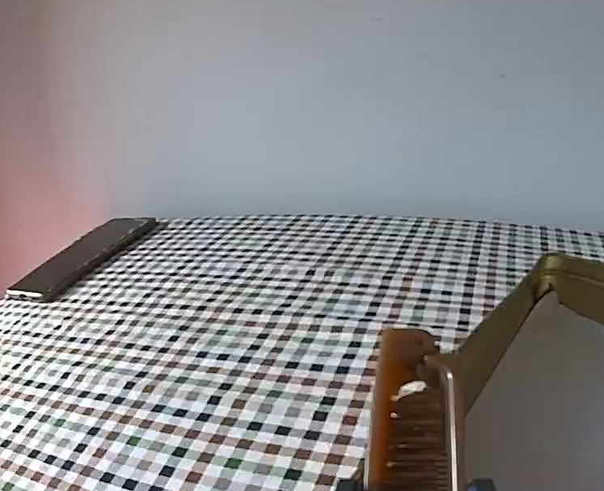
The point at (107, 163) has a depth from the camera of 53.6 centimetres.
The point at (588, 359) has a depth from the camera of 20.7 centimetres.
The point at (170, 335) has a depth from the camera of 29.1 centimetres.
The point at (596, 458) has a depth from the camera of 15.4 centimetres.
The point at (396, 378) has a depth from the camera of 13.2 centimetres.
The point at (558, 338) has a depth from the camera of 22.1 centimetres.
